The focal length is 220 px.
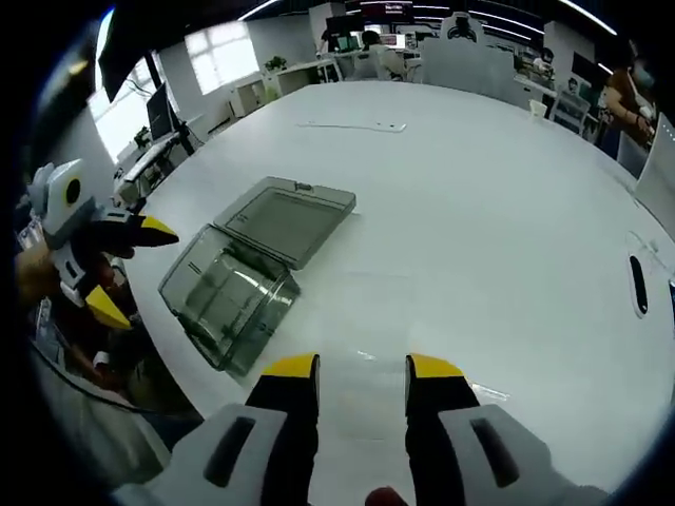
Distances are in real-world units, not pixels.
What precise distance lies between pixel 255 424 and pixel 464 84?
4.105ft

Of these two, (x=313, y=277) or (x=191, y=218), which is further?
(x=191, y=218)

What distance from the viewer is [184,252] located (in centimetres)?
22.9

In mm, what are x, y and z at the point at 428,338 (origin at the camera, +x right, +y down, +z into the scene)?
(66, 74, 183)

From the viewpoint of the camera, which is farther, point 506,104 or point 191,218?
point 506,104

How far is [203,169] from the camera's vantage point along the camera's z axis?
49.3cm

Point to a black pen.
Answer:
(637, 285)

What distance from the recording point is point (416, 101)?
0.57 metres

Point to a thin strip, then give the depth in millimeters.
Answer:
(352, 125), 467 millimeters

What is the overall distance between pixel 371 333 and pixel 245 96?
5.05 metres

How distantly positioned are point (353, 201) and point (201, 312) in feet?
0.78

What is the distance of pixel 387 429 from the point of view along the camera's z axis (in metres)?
0.14

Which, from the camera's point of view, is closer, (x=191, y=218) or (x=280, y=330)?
(x=280, y=330)

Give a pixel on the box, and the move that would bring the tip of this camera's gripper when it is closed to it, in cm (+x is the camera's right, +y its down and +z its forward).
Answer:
[226,300], offset (-16.6, -0.3, 10.5)

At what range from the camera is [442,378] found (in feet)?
0.26

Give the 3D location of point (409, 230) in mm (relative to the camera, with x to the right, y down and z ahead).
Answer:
(64, -32, 258)

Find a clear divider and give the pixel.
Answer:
(364, 343)

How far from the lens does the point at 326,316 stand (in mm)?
210

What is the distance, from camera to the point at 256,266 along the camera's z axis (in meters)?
0.25

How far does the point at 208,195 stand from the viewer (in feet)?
1.27

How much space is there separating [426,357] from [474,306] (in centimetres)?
12.5
